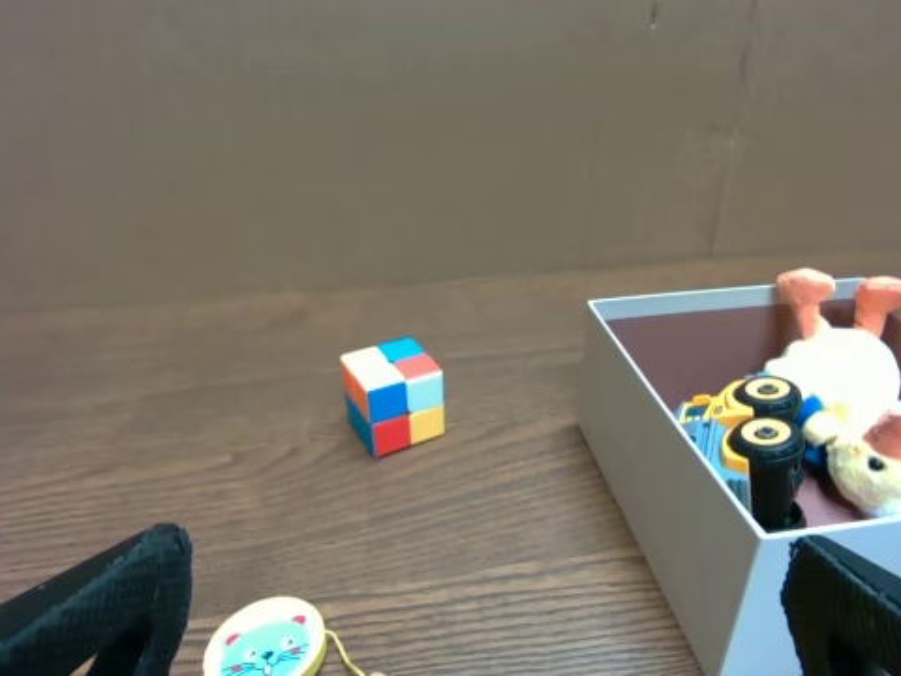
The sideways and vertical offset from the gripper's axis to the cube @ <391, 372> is 60 millimeters left and 109 millimeters down.
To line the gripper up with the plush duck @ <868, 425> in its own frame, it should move 208 millimeters right and 117 millimeters down.
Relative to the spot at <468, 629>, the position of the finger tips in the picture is higher.
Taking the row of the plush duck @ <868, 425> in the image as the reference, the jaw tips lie below it.
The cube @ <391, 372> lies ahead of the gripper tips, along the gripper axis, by 253 millimeters.
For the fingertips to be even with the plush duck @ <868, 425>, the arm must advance 209 millimeters.
